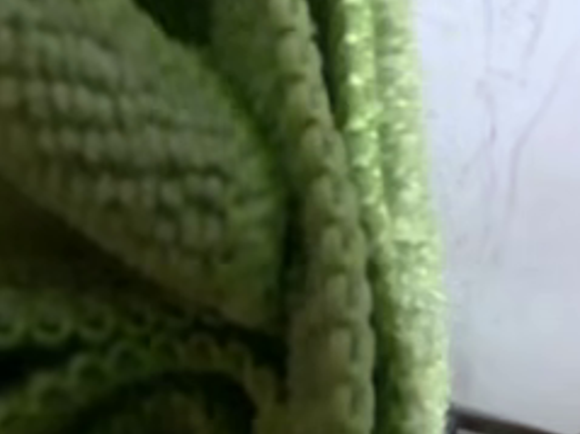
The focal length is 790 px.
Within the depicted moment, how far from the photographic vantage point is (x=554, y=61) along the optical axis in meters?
0.333

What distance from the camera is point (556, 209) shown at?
487 millimetres

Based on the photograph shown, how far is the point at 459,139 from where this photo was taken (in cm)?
42.6

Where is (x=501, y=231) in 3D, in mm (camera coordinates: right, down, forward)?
(148, 10, 550)

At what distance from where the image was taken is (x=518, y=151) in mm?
422

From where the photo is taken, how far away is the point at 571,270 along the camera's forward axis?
59.3 centimetres

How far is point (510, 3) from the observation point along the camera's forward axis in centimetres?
30.4

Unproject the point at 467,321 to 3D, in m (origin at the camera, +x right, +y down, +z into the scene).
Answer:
(0.190, 0.112, 0.836)

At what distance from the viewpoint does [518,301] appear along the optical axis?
71.3 centimetres

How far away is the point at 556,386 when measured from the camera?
1074 mm

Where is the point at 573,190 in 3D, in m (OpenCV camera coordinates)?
(0.165, -0.015, 0.453)

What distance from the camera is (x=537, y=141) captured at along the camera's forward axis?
1.337 feet
